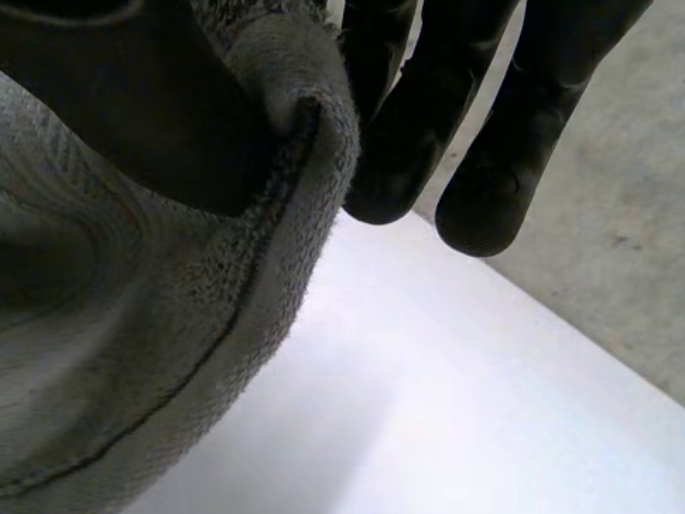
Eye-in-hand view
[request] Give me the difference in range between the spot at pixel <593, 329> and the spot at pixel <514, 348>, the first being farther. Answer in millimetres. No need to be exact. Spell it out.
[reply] one hundred twenty-four millimetres
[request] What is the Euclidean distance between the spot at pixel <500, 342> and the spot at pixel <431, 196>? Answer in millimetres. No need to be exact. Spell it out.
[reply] two hundred eighteen millimetres
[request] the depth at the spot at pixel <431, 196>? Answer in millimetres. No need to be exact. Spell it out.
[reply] six hundred sixty-three millimetres
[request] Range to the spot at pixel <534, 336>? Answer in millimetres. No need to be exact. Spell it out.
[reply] five hundred fifty-eight millimetres
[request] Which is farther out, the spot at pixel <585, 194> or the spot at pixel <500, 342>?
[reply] the spot at pixel <585, 194>
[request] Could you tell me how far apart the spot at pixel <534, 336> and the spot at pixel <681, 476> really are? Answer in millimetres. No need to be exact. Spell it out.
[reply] one hundred sixty-one millimetres
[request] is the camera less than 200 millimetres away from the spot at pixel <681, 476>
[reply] no
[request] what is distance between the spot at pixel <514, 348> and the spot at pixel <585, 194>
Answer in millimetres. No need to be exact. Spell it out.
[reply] two hundred two millimetres
